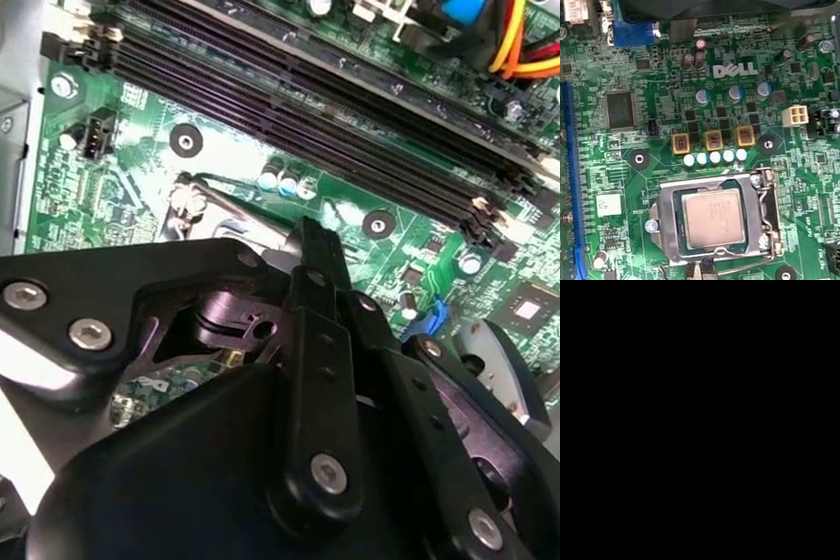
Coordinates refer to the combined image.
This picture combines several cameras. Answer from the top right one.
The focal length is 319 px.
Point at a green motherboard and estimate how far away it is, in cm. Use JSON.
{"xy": [804, 185], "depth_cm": 18.4}
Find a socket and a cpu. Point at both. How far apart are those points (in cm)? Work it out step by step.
Socket: pixel (762, 221), depth ≈ 17.9 cm
Cpu: pixel (714, 218), depth ≈ 17.5 cm
Offset across the image ≈ 2.8 cm
Depth offset = 17.9 - 17.5 = 0.4 cm
Distance = √(offset across the image² + depth offset²) = √(2.8² + 0.4²) = 2.8 cm
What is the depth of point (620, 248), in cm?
17.6
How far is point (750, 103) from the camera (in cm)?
18.7
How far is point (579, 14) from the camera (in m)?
0.163
